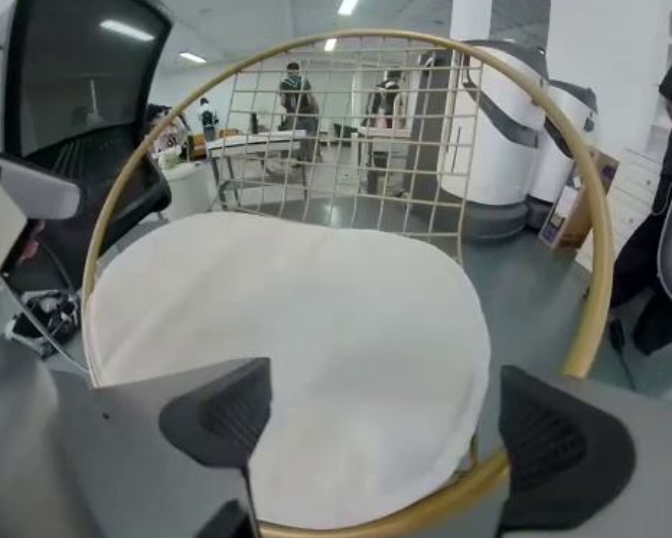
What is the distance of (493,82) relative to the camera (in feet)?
2.15

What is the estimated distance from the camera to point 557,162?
85.9 centimetres

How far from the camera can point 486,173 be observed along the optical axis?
34.40 inches

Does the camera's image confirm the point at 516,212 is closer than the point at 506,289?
No

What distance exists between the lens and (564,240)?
952 millimetres

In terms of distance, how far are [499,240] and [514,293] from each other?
1.600 ft

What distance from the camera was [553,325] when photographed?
0.61m

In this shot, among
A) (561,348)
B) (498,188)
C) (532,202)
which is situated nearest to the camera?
(561,348)

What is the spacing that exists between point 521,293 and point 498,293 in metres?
0.13

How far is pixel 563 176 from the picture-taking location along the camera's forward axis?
86.7 cm

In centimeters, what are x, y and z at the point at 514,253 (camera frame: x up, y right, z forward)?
(9.0, 101.0, 98.5)

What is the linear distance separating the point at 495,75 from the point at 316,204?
1.41 metres

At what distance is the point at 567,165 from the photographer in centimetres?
81.7

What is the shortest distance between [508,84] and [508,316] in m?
1.07

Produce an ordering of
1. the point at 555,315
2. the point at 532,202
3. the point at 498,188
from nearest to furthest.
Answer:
1. the point at 555,315
2. the point at 498,188
3. the point at 532,202

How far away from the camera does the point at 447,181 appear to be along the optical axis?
41.87 inches

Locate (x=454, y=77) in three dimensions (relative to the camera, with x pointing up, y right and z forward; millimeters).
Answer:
(1015, 571, 797)

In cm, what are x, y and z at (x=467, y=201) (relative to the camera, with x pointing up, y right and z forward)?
(37.0, 69.7, 99.8)

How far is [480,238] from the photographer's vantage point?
1.01 meters

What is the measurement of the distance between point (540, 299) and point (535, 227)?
781 mm

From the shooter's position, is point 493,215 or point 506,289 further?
point 493,215

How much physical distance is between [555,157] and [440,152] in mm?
815

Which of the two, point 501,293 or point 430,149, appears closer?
point 501,293
